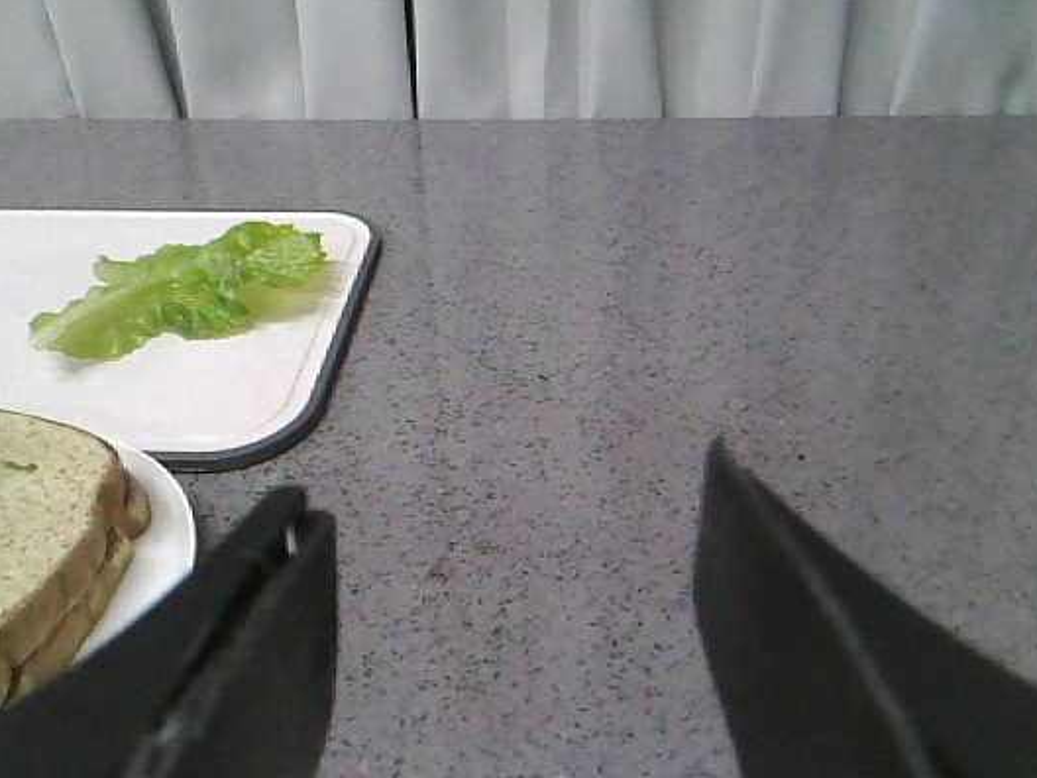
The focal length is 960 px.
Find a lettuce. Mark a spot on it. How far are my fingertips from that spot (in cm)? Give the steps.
Where the fingertips would meet: pixel (515, 549), depth ≈ 11.7 cm
Lettuce: pixel (189, 291), depth ≈ 51.8 cm
Ahead = object depth - fingertip depth = 51.8 - 11.7 = 40.1 cm
Right of the fingertips ≈ -16.4 cm
Down from the fingertips ≈ -2.8 cm
Total distance = sqrt(ahead^2 + right^2 + down^2) = sqrt(40.1^2 + (-16.4)^2 + (-2.8)^2) = 43.4 cm
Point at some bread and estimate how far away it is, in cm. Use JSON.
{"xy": [6, 513], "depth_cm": 34.8}
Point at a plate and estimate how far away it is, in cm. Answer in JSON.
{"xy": [163, 560], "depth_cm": 36.4}
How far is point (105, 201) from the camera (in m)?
0.67
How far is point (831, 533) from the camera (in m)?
0.38
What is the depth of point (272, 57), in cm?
78.9
